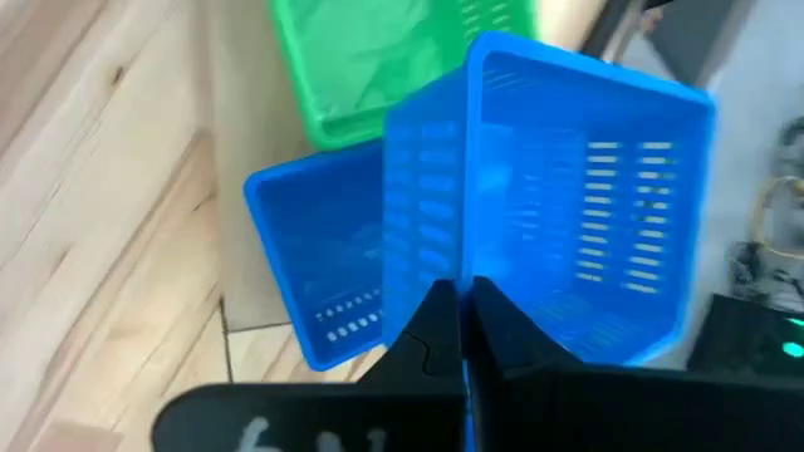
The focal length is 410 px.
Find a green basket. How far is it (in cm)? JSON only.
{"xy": [369, 48], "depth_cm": 29.7}
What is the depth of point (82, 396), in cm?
27.1
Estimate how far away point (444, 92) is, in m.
0.112
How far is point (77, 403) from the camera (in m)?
0.270
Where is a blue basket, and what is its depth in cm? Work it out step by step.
Pixel: (314, 196)
Endpoints: (309, 157), (366, 349)
Size in the image = √((366 - 309)² + (349 - 157)²) = 200 px
Actual size ≈ 12.8 cm
Depth = focal length × actual size / size in the image = 410 × 12.8 / 200 = 26.2 cm
